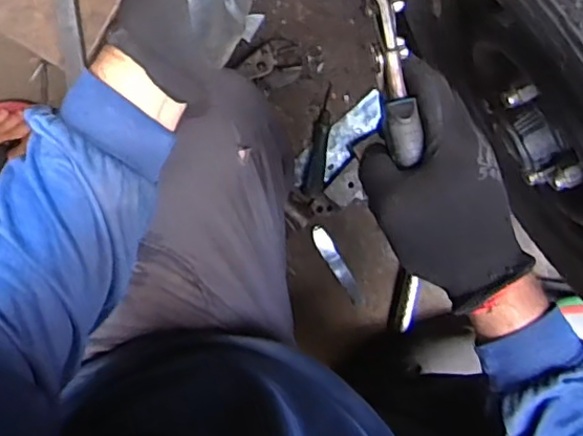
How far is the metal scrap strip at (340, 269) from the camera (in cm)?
89.9
